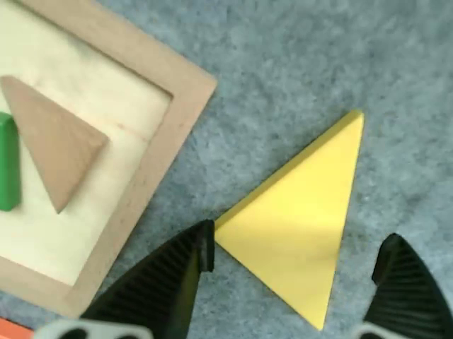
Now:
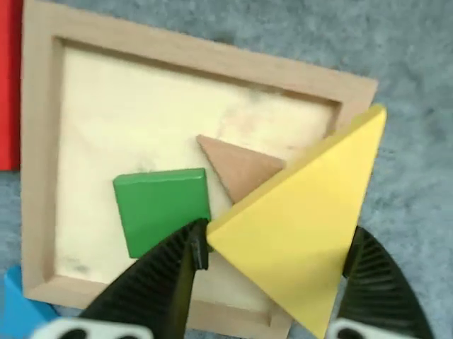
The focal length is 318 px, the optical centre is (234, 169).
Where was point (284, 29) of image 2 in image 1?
out of view
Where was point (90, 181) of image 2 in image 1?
out of view
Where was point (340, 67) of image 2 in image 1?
[189, 55]
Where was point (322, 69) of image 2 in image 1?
[155, 49]
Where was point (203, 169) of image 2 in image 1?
[9, 117]
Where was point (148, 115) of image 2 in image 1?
out of view
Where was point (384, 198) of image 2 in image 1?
[211, 208]
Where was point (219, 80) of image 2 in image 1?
[44, 21]
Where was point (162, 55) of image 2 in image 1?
out of view
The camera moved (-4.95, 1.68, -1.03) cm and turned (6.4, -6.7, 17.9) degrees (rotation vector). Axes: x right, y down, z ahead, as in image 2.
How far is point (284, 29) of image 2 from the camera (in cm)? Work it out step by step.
Match in image 1: out of view, so can't triangulate
Depth by eye ~ 11.3 cm
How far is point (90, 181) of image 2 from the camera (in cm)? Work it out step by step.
Match in image 1: out of view, so can't triangulate
Depth by eye ~ 13.1 cm
